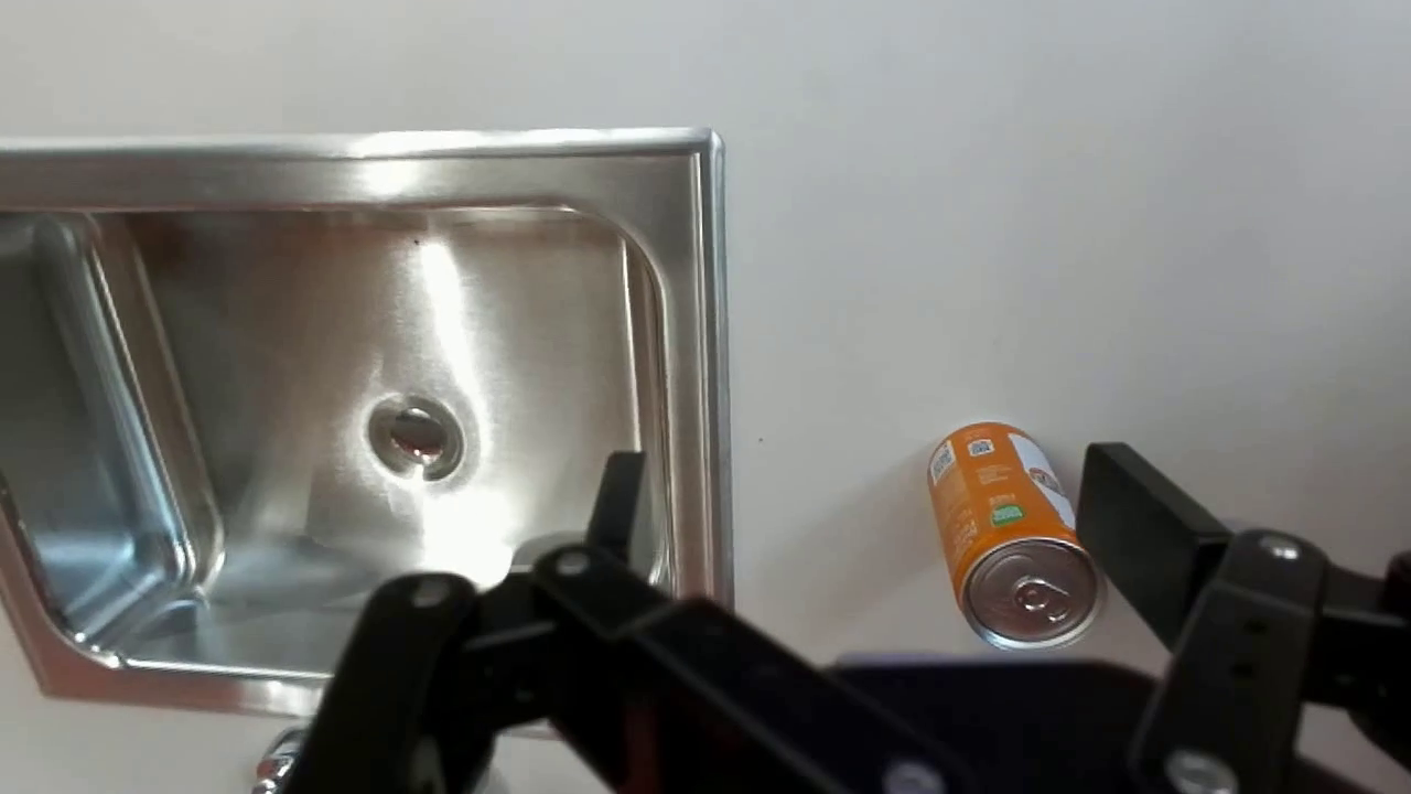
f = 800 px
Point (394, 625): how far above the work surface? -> around 298 millimeters
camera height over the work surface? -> around 374 millimeters
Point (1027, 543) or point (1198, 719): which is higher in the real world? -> point (1198, 719)
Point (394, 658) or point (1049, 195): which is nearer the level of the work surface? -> point (1049, 195)
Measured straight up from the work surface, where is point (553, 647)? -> around 290 millimeters
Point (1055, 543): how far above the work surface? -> around 101 millimeters
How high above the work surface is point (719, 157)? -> around 0 millimeters
